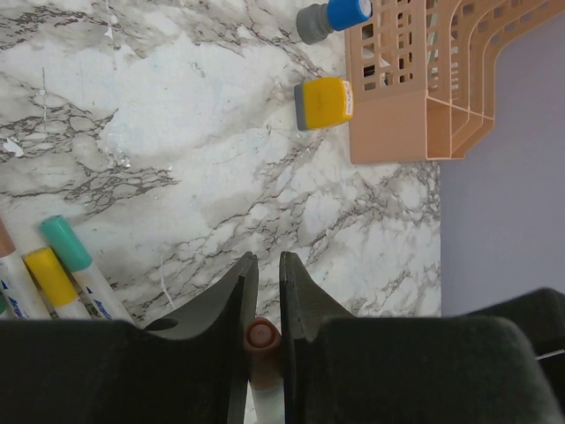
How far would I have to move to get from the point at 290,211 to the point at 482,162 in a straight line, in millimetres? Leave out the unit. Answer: 466
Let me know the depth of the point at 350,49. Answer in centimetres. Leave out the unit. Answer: 38.8
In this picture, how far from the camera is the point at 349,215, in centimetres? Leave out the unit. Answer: 41.0
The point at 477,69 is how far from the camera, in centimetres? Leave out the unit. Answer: 51.2
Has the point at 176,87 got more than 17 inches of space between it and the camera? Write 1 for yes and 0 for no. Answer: 0
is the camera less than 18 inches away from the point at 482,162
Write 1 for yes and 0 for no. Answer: 0
